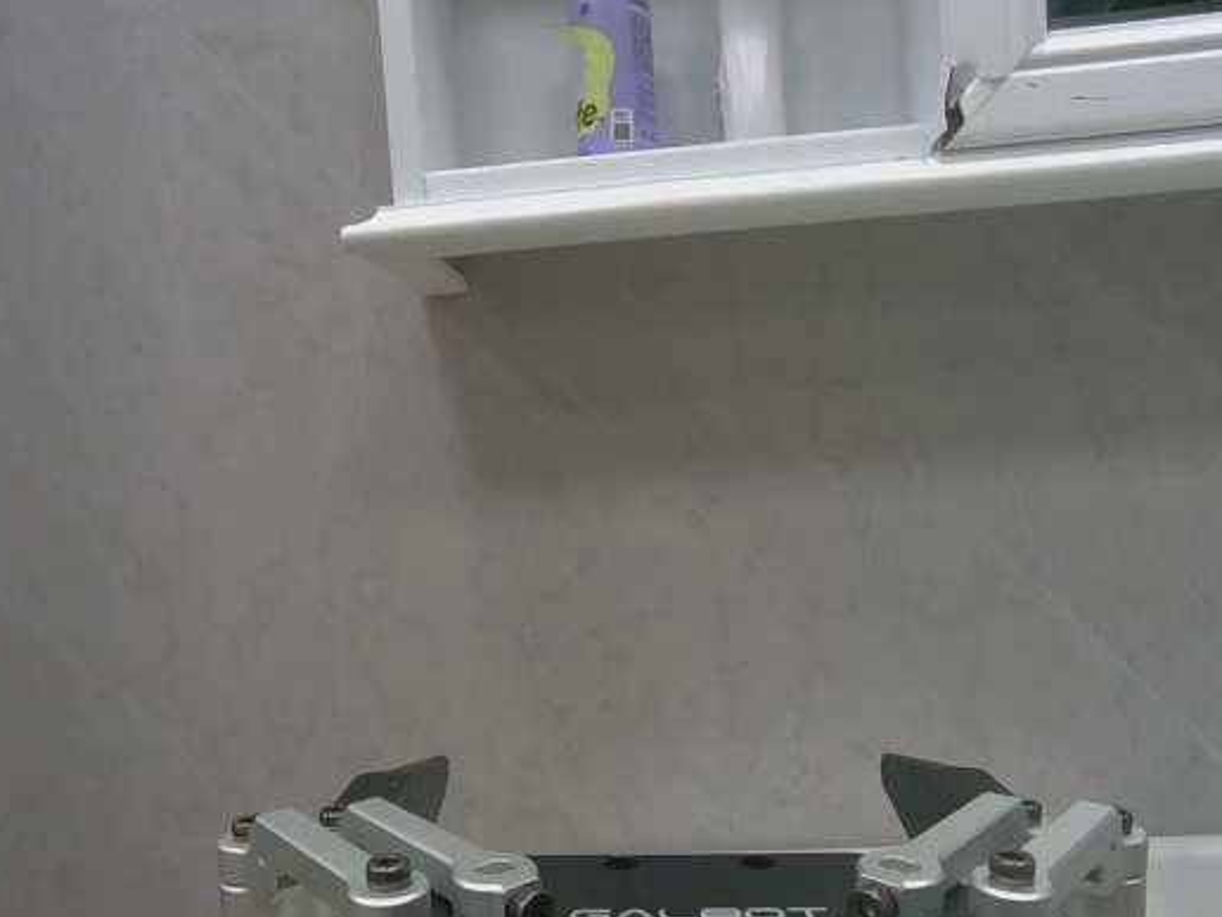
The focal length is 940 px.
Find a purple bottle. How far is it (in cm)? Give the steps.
Location: (607, 13)
Edge pixels: (583, 67), (652, 63)
Apparent size = sqrt((652 - 583)^2 + (67 - 63)^2) = 69 px
Real size: about 3.8 cm
Distance from the camera = focal length * real size / apparent size = 940 * 3.8 / 69 = 51.8 cm
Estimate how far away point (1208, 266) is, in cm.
54.0
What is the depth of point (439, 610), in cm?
60.5
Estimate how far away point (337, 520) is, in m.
0.61
